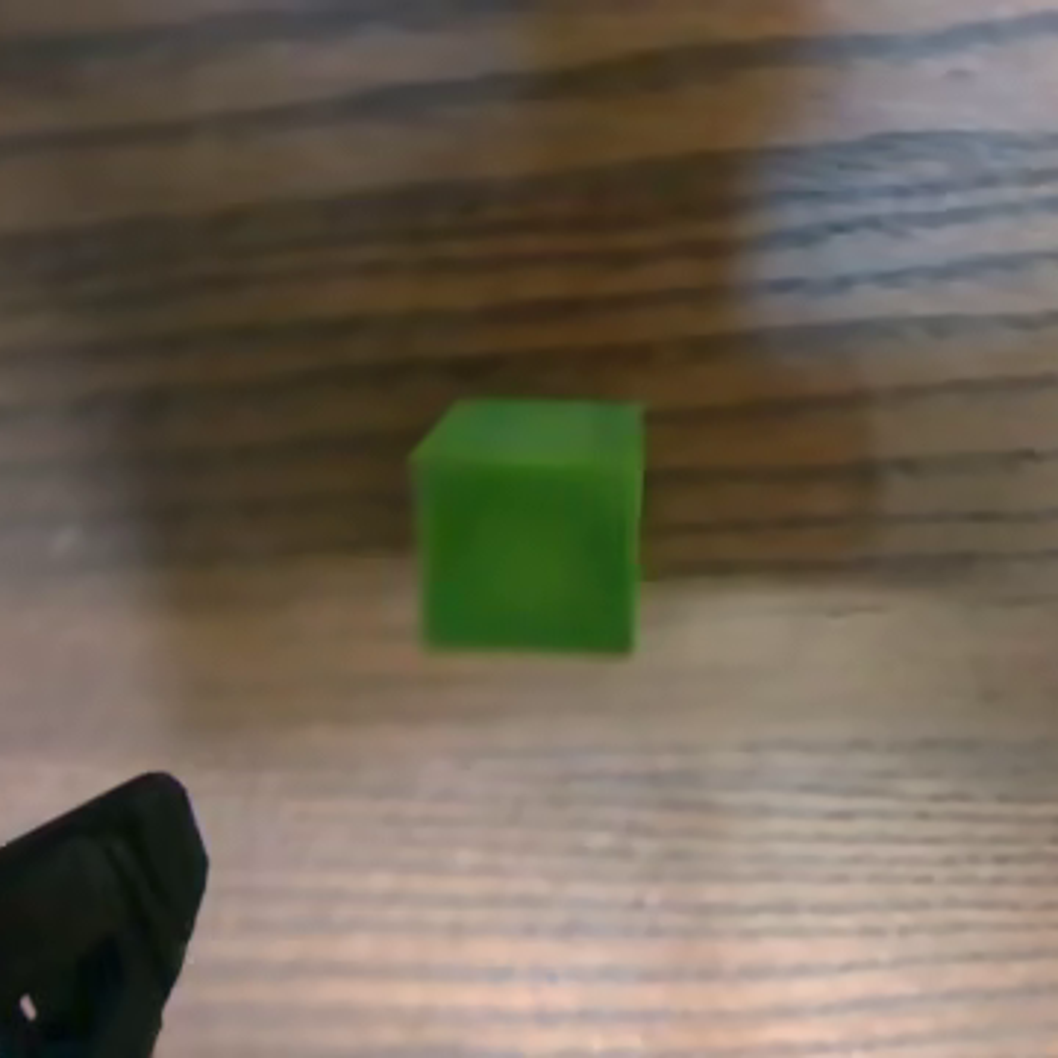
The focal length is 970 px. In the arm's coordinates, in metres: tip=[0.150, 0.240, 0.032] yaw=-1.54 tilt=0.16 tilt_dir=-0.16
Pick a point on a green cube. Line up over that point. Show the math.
Green cube: pixel (524, 465)
Where the gripper would land: (657, 630)
Gap right in the image ≈ -0.016 m
Gap up in the image ≈ 0.033 m
Image right, in the arm's axes = (cos(yaw), sin(yaw)) = (cos(-1.54), sin(-1.54)) = (0.031, -1.000)
Image up, in the arm's axes = (-sin(yaw), cos(yaw)) = (1.000, 0.031)
Move = gap right × image right + gap up × image up = -0.016 × (0.031, -1.000) + 0.033 × (1.000, 0.031) = (0.033, 0.017) m
Target = tip + move = (0.150, 0.240) + (0.033, 0.017) = (0.183, 0.257) m
Length of the move = √(0.033² + 0.017²) = 0.037 m
Lined up before the move (within 0.02 m)? 0.037 ≥ 0.02, so no
